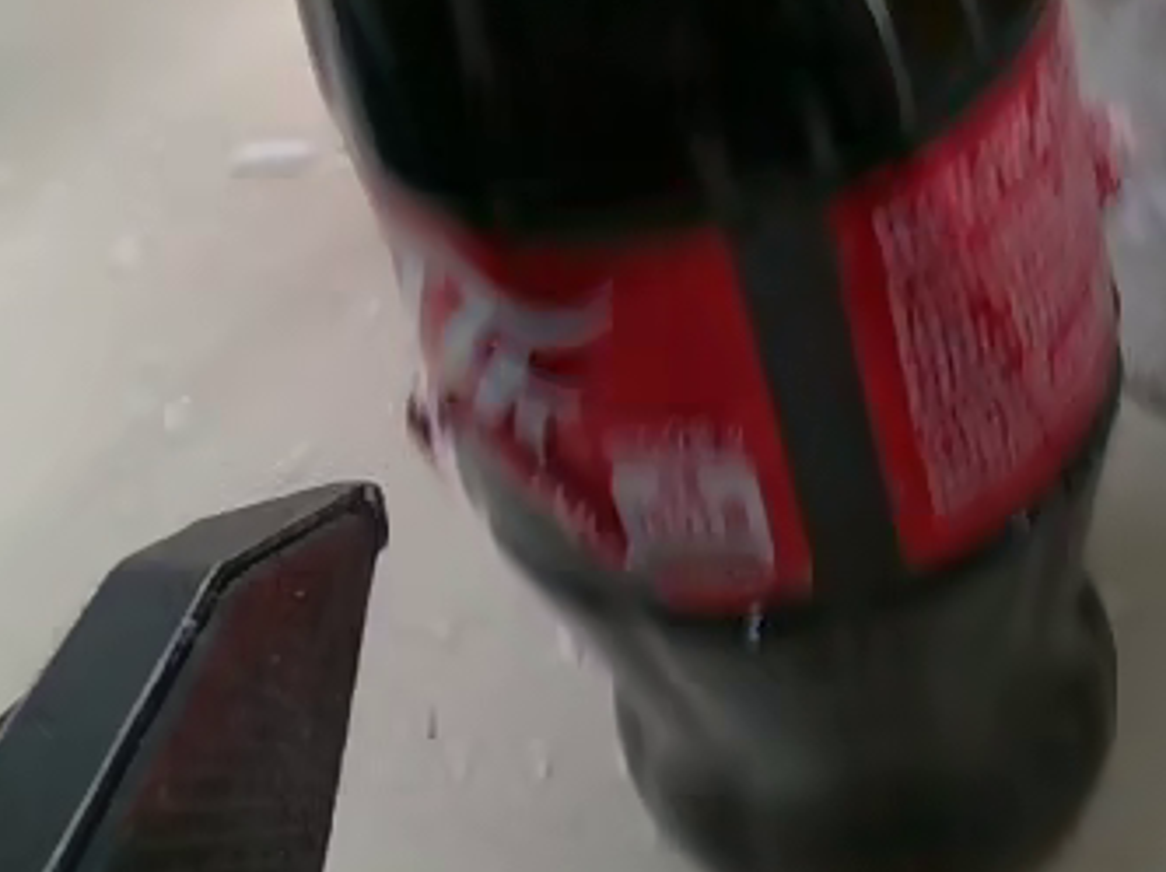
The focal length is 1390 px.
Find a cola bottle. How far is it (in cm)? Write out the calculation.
Position in the image: (803, 457)
Edge pixels: (409, 306), (1107, 155)
Size in the image = √((1107 - 409)² + (306 - 155)²) = 714 px
Actual size ≈ 5.8 cm
Depth = focal length · actual size / size in the image = 1390 · 5.8 / 714 = 11.3 cm
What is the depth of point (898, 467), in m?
0.107
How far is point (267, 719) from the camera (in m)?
0.078
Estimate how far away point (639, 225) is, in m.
0.093
